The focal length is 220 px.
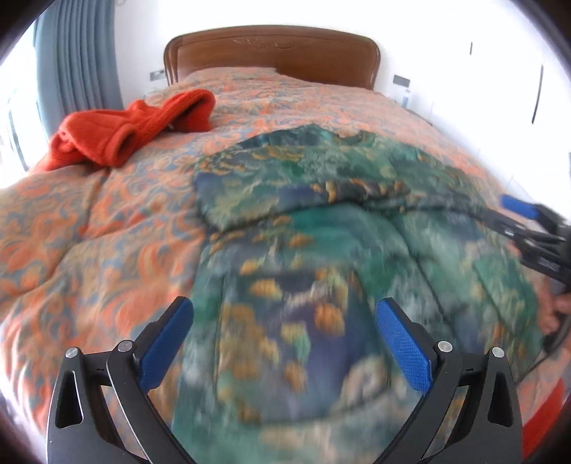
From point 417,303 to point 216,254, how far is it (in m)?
0.210

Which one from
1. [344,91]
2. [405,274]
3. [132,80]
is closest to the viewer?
[405,274]

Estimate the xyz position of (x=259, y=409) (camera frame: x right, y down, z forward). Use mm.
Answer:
(-17, 122, 119)

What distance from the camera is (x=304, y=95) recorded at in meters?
0.932

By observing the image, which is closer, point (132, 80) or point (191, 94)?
point (191, 94)

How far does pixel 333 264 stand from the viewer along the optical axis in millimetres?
212

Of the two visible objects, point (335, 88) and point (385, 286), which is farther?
point (335, 88)

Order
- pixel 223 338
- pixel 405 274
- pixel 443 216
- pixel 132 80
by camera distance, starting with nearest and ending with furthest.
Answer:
pixel 223 338 < pixel 405 274 < pixel 443 216 < pixel 132 80

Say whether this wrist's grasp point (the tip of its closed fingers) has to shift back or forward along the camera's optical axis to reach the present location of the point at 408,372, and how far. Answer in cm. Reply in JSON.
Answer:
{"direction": "back", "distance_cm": 6.4}

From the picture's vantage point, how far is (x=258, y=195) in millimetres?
290

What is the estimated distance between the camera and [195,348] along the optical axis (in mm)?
150

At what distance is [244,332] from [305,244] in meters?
0.110

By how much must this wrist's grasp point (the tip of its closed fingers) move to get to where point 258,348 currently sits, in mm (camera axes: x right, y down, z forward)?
(-19, 51, 22)

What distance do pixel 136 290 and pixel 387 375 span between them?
0.260 m

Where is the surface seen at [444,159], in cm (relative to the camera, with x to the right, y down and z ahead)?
(47.1, -22.5, 49.0)

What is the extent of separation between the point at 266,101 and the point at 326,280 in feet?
2.610

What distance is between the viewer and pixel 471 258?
221mm

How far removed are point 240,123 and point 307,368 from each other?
598mm

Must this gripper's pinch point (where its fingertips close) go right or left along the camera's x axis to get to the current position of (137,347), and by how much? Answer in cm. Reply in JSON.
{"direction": "left", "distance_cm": 5.6}

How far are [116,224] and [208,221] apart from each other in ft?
0.556

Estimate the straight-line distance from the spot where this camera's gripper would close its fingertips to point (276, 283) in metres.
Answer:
0.065

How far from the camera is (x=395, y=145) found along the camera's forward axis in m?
0.442

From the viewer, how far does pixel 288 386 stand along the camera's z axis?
0.132 metres

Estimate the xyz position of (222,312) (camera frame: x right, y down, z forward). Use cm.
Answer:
(-5.1, 6.5, 17.4)

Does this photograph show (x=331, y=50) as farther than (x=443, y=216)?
Yes

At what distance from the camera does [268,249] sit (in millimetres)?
225

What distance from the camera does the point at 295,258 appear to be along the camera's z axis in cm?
21.6
